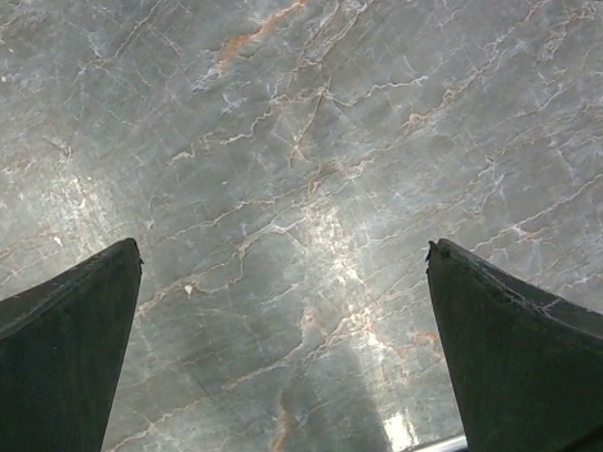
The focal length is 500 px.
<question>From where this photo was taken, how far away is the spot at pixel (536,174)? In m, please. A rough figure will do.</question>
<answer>The spot at pixel (536,174) sits about 0.30 metres away.</answer>
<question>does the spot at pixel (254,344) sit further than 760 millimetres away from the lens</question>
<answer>no</answer>
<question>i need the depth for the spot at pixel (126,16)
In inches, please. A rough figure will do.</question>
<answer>About 10 inches from the camera.</answer>
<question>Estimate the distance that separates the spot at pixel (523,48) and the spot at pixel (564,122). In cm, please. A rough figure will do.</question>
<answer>Best guess: 5 centimetres.</answer>
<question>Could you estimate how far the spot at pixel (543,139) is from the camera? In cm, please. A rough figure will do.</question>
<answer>I'd estimate 29 centimetres.</answer>
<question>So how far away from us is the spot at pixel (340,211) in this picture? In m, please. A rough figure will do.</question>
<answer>Maybe 0.29 metres.</answer>
